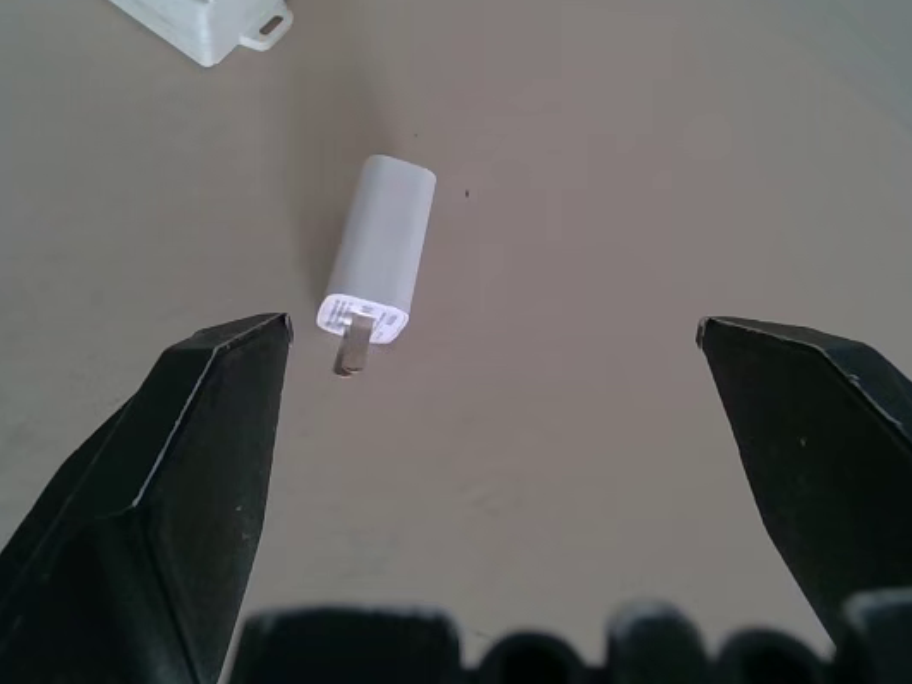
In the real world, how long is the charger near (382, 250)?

approximately 6.8 centimeters

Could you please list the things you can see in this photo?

I can see a white device with a metal connector, part of a white plastic object, and dark gripper fingers over a plain greyish-brown surface.

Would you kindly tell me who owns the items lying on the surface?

Sorry, the photo can't show that.

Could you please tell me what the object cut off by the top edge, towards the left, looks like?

It is a white plastic object with a small slotted tab sticking out of it.

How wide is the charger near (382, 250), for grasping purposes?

approximately 2.4 centimeters

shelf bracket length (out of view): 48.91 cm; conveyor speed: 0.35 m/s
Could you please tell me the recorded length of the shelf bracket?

The shelf bracket's recorded length is 48.91 cm.

